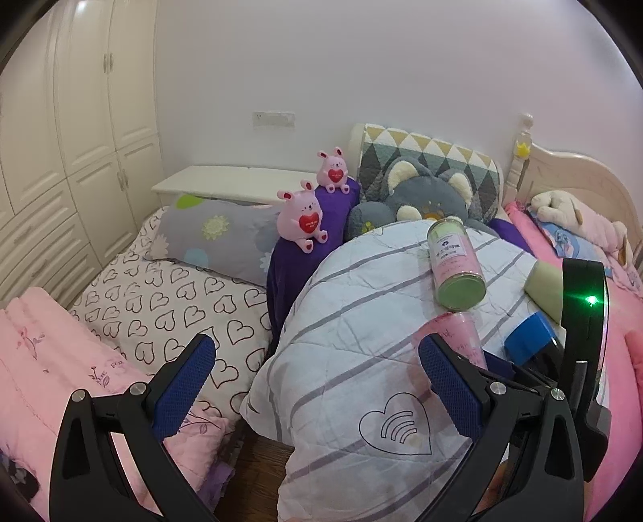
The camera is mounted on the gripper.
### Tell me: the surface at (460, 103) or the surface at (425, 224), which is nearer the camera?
the surface at (425, 224)

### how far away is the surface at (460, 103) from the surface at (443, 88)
~109 mm

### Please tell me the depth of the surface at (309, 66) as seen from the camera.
~939 mm

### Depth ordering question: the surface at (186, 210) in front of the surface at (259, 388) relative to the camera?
no

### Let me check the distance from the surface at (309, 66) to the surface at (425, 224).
~1055 mm

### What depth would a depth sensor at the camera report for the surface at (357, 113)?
~1047 mm

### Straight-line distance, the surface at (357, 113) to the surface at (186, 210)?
~937 mm

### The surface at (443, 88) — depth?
~830 mm

